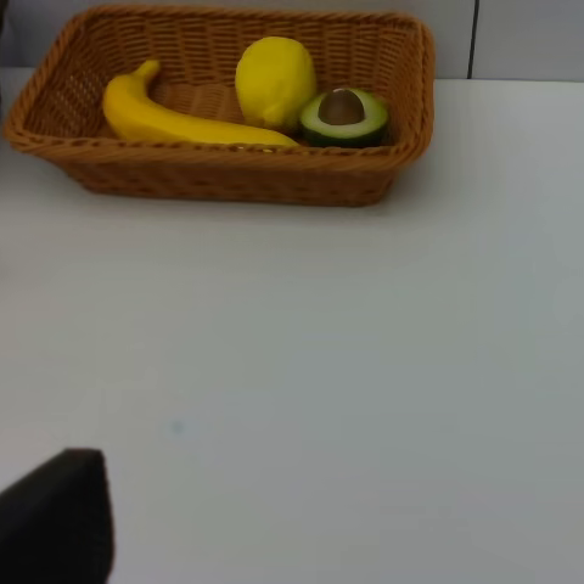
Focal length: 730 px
Q: The tan basket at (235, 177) — how far ahead of the fingertips along the approach axis? Roughly is fine.
A: 16 in
Q: Should the hand be moved left or right to match up with the tan basket?
A: Left
